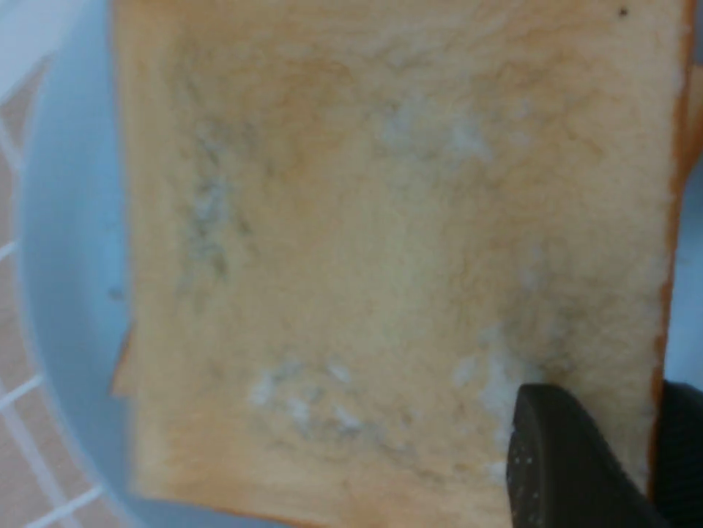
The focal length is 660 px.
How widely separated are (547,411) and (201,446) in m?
0.077

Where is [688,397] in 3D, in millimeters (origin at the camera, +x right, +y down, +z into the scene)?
(55, 22, 109)

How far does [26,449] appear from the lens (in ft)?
0.688

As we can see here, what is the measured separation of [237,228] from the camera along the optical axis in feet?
0.450

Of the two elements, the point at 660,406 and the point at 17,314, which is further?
the point at 17,314

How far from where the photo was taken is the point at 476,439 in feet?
0.412

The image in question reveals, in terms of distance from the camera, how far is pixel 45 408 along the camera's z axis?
20.6cm

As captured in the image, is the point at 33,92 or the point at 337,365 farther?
the point at 33,92

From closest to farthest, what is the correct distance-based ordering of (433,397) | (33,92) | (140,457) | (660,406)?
(660,406) → (433,397) → (140,457) → (33,92)

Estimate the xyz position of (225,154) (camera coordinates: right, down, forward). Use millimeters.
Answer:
(-26, -23, 136)

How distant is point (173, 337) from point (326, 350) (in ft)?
0.114

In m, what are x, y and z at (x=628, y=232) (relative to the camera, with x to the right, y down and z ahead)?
(0.049, -0.006, 0.117)

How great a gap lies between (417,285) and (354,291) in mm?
13

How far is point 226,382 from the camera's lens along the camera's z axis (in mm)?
141

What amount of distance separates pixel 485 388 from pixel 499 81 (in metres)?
0.056

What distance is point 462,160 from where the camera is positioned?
124 millimetres

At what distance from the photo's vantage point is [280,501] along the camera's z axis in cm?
14.1

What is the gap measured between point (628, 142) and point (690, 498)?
58 millimetres

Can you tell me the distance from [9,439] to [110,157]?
0.324 ft

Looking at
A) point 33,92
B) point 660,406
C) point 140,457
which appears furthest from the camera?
point 33,92

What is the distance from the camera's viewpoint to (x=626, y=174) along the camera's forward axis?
4.57 inches

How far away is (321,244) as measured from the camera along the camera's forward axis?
5.23 inches
